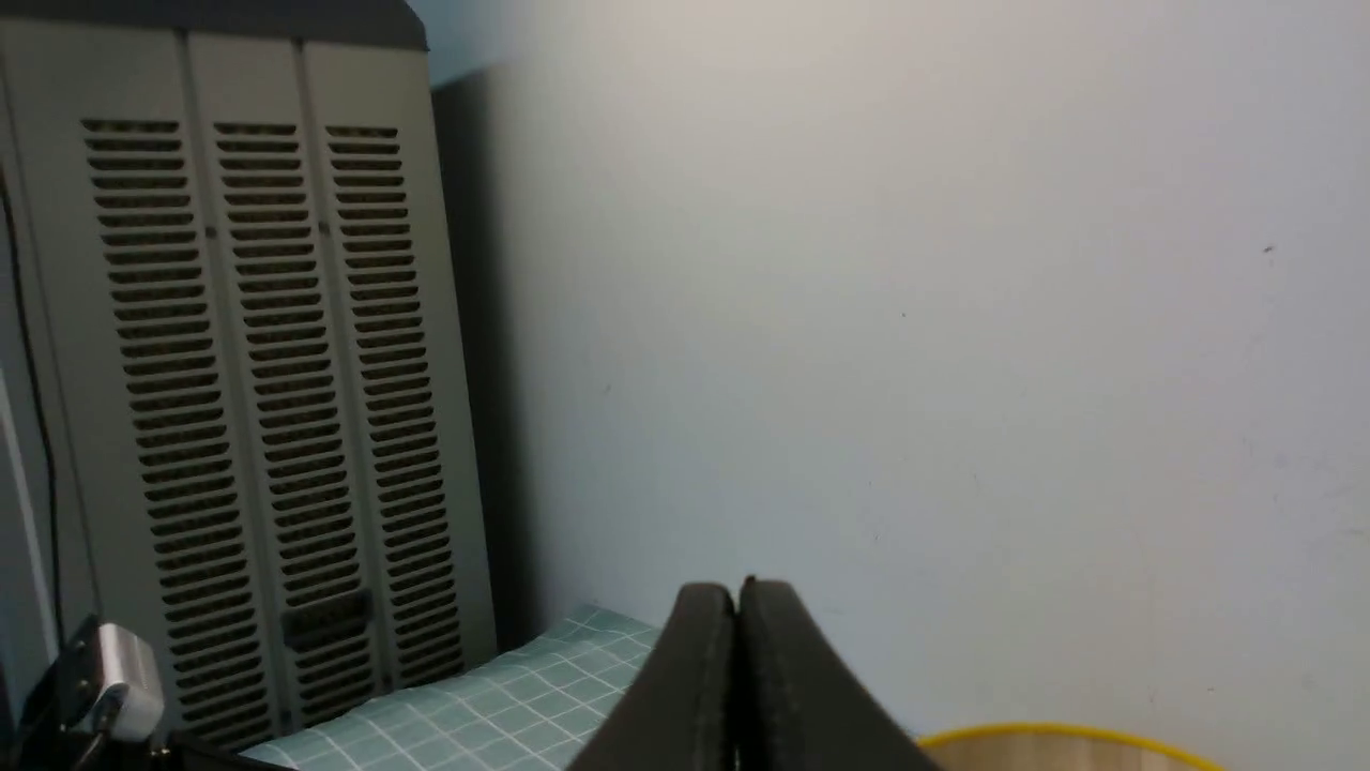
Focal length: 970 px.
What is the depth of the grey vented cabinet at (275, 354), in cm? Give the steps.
Physical size: about 35.9 cm
Edge pixels: (43, 383), (459, 332)
Size in the image = sqrt((459 - 43)^2 + (383 - 332)^2) = 419 px
Distance = focal length * physical size / size in the image = 970 * 35.9 / 419 = 83.1 cm
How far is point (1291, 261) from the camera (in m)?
0.54
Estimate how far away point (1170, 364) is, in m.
0.60
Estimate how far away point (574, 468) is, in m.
1.06
